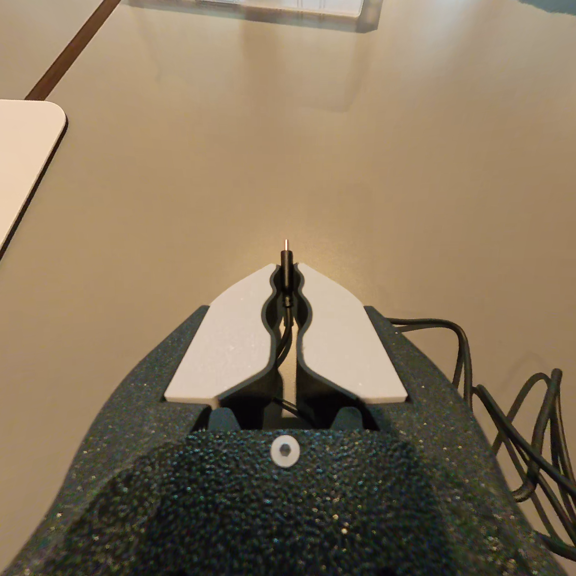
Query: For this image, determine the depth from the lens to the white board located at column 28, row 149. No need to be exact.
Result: 199 mm.
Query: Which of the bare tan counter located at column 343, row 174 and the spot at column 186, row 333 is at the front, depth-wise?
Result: The spot at column 186, row 333.
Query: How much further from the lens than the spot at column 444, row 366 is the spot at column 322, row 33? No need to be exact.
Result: 101 mm.
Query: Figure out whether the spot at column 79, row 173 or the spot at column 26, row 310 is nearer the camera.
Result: The spot at column 26, row 310.
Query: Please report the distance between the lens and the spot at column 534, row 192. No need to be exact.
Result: 177 mm.
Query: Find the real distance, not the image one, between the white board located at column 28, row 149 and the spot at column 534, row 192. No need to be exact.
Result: 398 mm.
